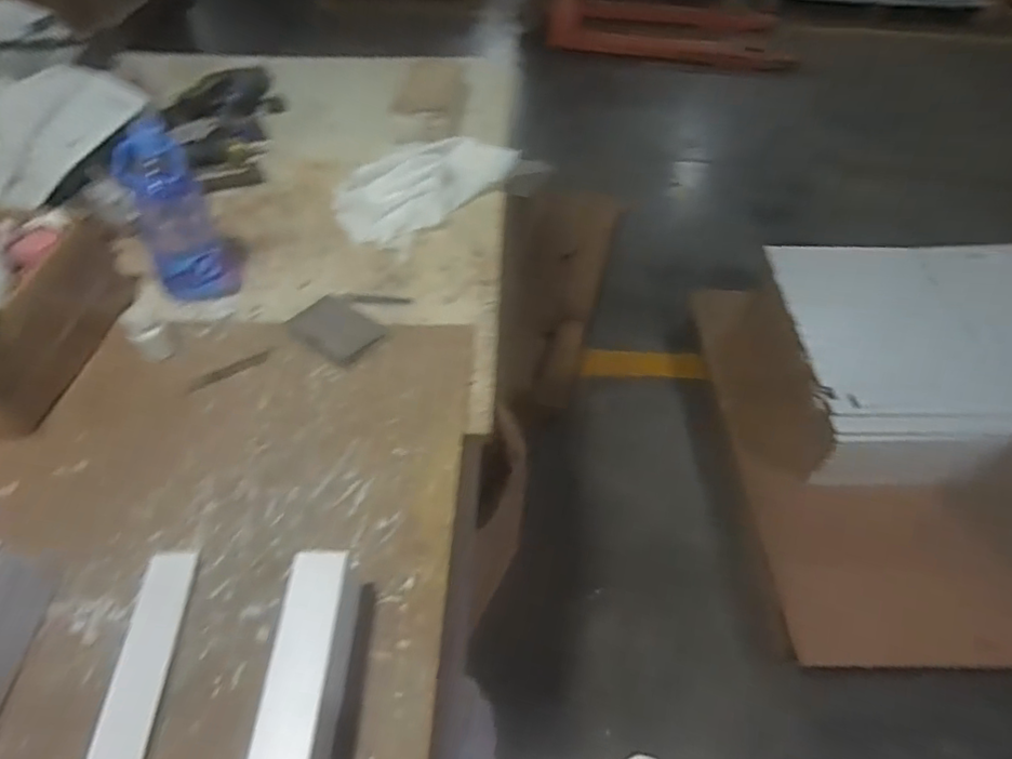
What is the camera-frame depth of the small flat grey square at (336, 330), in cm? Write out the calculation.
Edges: (286, 324), (386, 333)
True size across the line of sight ≈ 12.4 cm
Size in pixels = √((386 − 286)² + (333 − 324)²) = 100 px
Focal length ≈ 630 px
Distance = focal length × true size / size in pixels = 630 × 12.4 / 100 = 78.1 cm
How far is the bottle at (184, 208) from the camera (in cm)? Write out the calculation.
Edges: (129, 124), (211, 300)
True size across the line of sight ≈ 24.0 cm
Size in pixels = √((211 − 129)² + (300 − 124)²) = 194 px
Distance = focal length × true size / size in pixels = 630 × 24.0 / 194 = 77.9 cm
